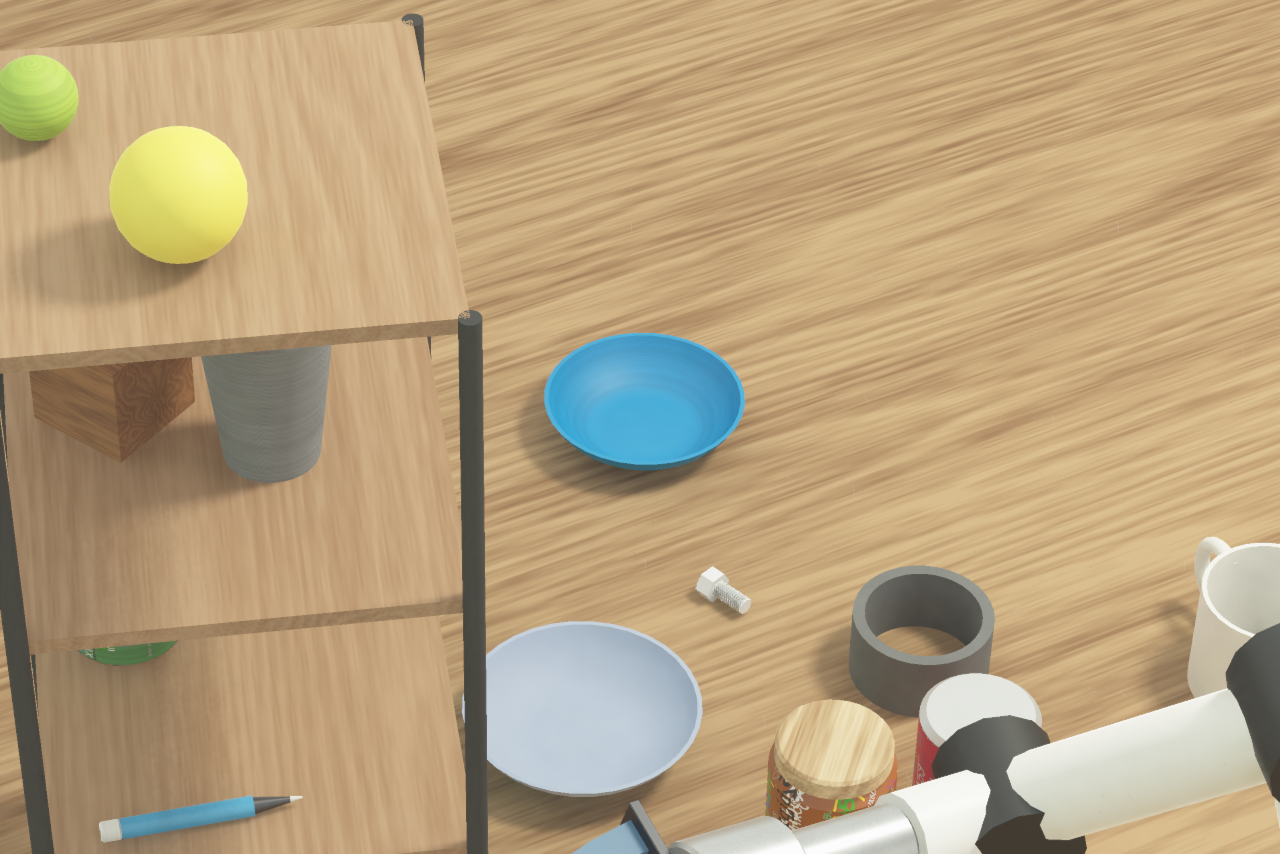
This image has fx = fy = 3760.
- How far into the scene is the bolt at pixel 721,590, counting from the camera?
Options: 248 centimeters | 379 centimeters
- 248 centimeters
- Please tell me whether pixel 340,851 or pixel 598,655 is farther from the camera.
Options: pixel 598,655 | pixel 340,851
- pixel 598,655
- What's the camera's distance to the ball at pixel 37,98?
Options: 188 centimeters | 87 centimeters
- 188 centimeters
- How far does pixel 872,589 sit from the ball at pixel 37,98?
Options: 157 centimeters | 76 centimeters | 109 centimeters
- 76 centimeters
